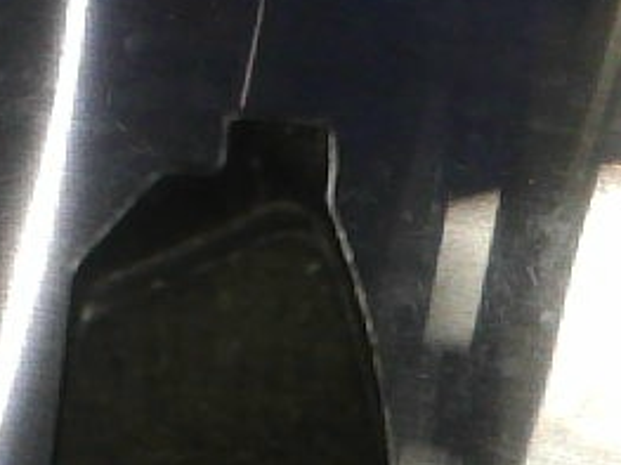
The spot at column 615, row 418 has a depth from the camera of 0.353 metres.
The spot at column 319, row 423 has a depth from the camera of 0.111 metres.
The spot at column 74, row 178 has a depth from the camera of 0.378 metres.
The spot at column 81, row 449 has a depth from the camera of 0.109 metres.
The spot at column 216, row 249 has a depth from the camera of 0.111 metres.
The spot at column 357, row 168 has a depth from the camera of 0.384 metres.
The spot at column 225, row 31 is at a depth of 0.396 metres.
The Euclidean distance from the spot at column 216, row 249 to the spot at column 225, row 31 measures 0.294 metres.
